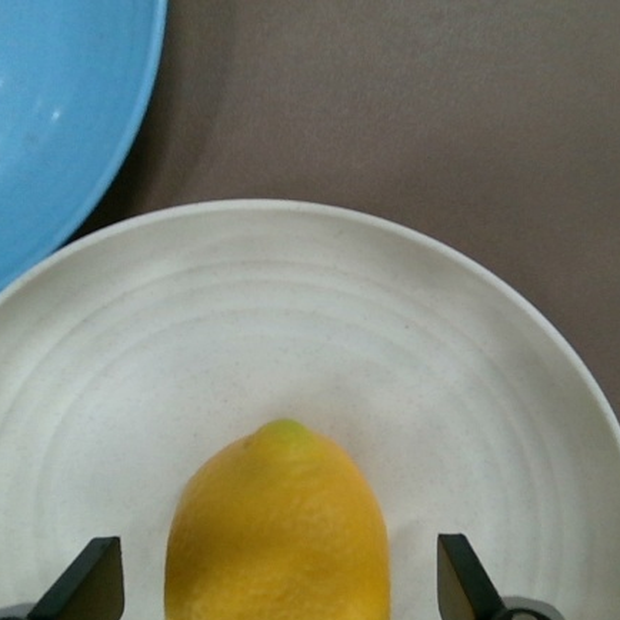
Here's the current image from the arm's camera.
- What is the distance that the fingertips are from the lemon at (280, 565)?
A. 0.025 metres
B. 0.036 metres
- B
